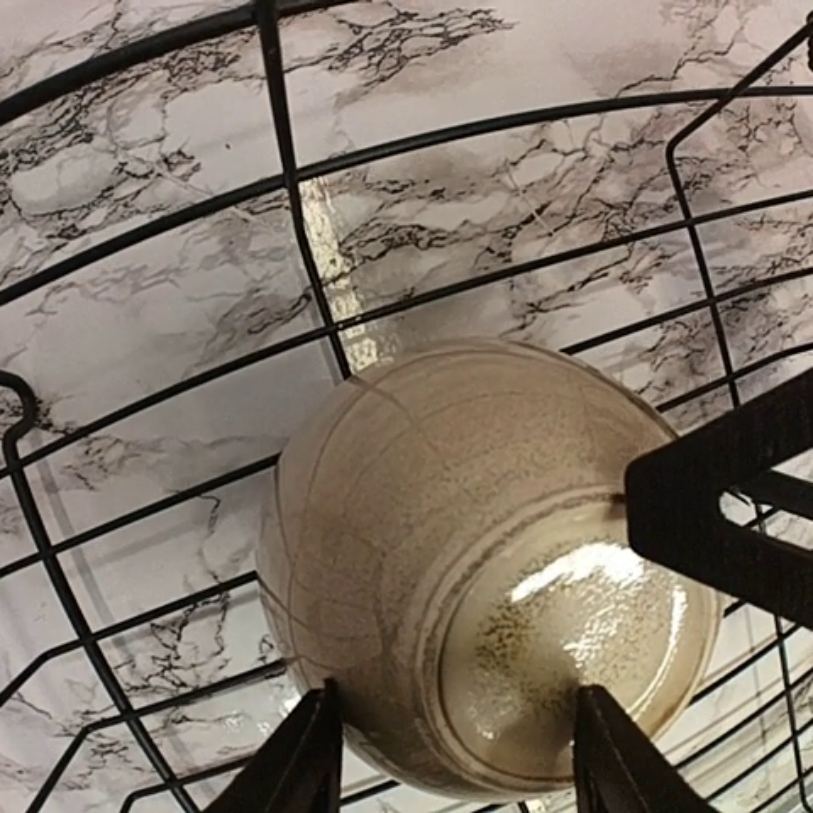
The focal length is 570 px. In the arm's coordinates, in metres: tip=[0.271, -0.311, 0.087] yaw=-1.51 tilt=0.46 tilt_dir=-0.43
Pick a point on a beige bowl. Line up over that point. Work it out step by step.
Beige bowl: at (449, 568)
Going straight down, the gripper lands at: (455, 712)
Offset right in the image ≈ 0.000 m
Offset up in the image ≈ 0.028 m
Image right, in the arm's axes = (cos(yaw), sin(yaw)) = (cos(-1.51), sin(-1.51)) = (0.061, -0.998)
Image up, in the arm's axes = (-sin(yaw), cos(yaw)) = (0.998, 0.061)
Move = offset right * image right + offset up * image up = 0.000 * (0.061, -0.998) + 0.028 * (0.998, 0.061) = (0.028, 0.002) m
New position = tip + move = (0.271, -0.311) + (0.028, 0.002) = (0.299, -0.309) m
Length of the move = sqrt(0.028^2 + 0.002^2) = 0.028 m
Lined up before moving (within 0.02 m)? 0.028 >= 0.02, so no
